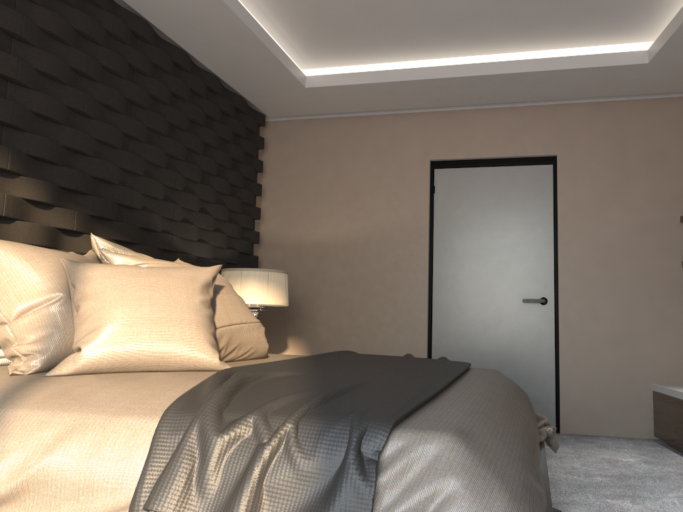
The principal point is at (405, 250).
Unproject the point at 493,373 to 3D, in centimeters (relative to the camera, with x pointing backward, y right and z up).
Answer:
(-259, 39, -55)

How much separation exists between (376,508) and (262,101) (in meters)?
4.02

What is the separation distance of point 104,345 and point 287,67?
9.05ft

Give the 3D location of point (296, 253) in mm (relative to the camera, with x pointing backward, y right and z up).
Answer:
(-4911, -917, -24)

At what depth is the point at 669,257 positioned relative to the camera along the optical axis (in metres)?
4.27

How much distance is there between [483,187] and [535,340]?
4.14 ft

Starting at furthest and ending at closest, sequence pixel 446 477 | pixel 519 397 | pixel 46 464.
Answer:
pixel 519 397, pixel 46 464, pixel 446 477

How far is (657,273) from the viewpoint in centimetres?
427

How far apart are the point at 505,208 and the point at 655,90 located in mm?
1372

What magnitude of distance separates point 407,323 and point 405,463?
3.44m

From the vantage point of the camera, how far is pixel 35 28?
265cm

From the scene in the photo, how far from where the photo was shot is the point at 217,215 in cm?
419

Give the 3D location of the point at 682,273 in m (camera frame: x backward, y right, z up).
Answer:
(-4.23, 2.00, -0.16)

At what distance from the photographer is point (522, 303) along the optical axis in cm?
451

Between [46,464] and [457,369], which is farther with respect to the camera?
[457,369]

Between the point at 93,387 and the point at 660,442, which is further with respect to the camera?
the point at 660,442

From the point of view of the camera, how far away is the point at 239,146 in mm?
4576

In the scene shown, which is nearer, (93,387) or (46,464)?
(46,464)

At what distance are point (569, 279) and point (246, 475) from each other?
3560 millimetres

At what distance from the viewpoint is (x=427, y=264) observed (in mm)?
4651

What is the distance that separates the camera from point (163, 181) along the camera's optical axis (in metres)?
3.59

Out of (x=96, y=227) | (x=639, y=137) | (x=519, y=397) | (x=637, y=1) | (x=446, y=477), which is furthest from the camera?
(x=639, y=137)

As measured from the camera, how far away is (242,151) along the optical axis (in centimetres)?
455
